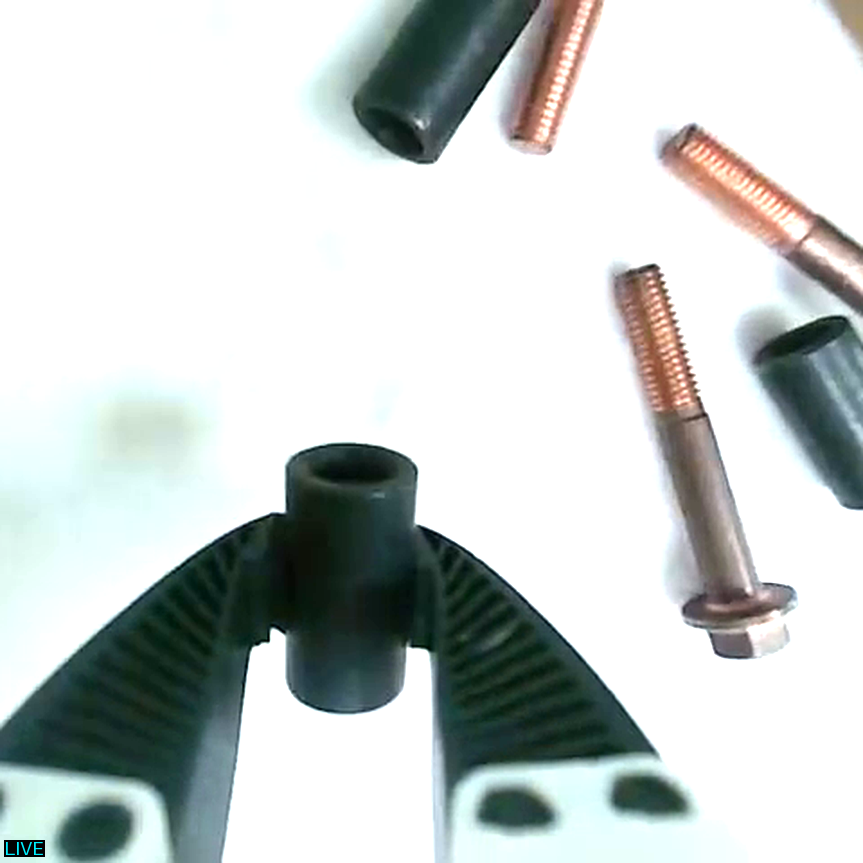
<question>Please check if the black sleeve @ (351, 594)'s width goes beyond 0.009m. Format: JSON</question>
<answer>{"result": true}</answer>
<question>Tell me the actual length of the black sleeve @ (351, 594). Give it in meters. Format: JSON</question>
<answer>{"result_m": 0.042}</answer>
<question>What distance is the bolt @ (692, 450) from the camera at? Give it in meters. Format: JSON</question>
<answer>{"result_m": 0.154}</answer>
